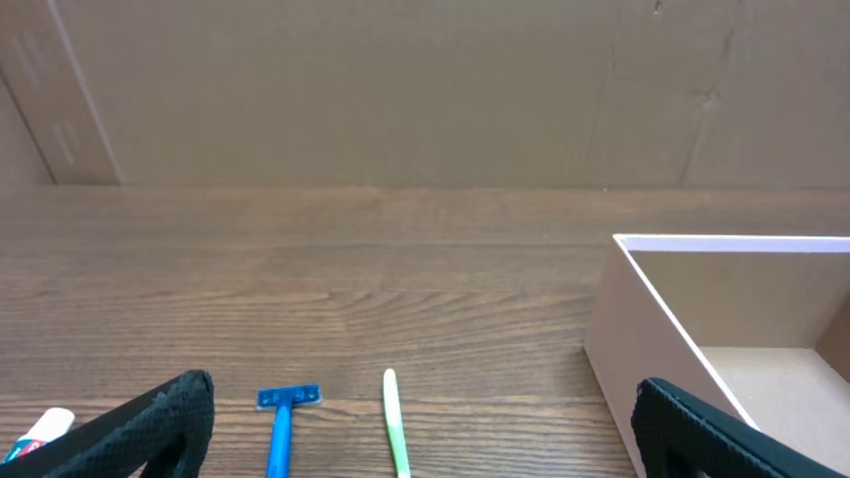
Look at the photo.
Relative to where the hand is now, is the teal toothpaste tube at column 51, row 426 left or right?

Confirmed: left.

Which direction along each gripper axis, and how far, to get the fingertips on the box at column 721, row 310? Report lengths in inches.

In the gripper's own frame, the offset from the fingertips to the box at column 721, row 310 is 8.8 in right, 4.7 in down and 7.8 in forward.

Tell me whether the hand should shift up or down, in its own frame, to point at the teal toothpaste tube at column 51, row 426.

To aim directly at the teal toothpaste tube at column 51, row 426, the end effector must shift, in its own frame, down.

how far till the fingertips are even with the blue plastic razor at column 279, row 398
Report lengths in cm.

Approximately 13.8 cm.

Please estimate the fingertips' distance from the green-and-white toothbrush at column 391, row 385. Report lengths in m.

Approximately 0.218 m.

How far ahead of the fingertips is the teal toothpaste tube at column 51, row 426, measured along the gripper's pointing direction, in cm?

10.8 cm from the fingertips.

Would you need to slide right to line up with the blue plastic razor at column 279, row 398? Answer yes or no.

No.

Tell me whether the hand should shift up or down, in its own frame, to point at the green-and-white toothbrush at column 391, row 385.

In the gripper frame, the vertical direction toward the green-and-white toothbrush at column 391, row 385 is down.

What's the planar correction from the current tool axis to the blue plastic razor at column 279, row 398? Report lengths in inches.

To center the blue plastic razor at column 279, row 398 on the tool axis, the gripper moves 3.8 in left and 5.8 in down.

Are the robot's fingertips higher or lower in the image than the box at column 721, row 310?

The robot's fingertips are lower in the image.

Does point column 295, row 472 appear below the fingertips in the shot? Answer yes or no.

Yes.

